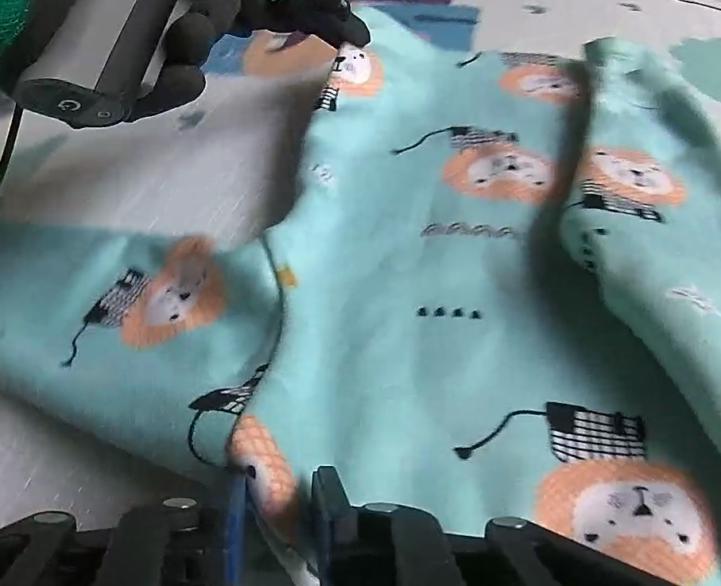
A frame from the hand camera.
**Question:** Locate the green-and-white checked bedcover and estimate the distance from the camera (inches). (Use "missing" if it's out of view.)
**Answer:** missing

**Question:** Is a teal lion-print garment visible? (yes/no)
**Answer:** yes

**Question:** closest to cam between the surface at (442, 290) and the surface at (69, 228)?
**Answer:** It looks like the surface at (442, 290) is nearer.

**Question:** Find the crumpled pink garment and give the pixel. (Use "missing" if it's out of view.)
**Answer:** missing

